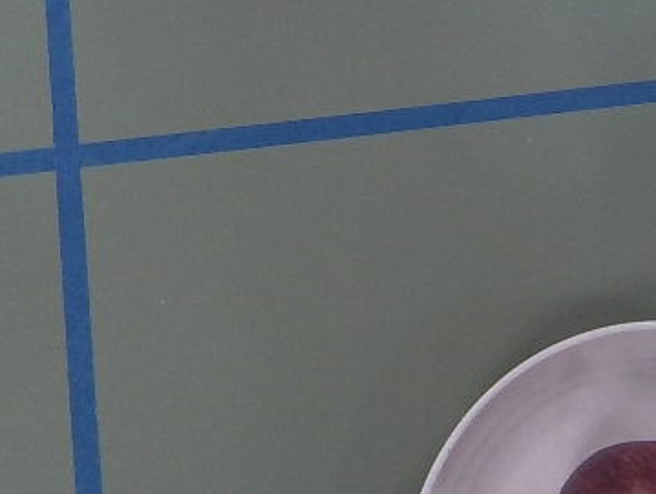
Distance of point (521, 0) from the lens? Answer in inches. about 15in
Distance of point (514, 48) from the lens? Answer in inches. about 14in
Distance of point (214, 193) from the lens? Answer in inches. about 14in
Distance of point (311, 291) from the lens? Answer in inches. about 14in
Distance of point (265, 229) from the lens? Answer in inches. about 14in
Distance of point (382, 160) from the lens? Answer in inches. about 14in
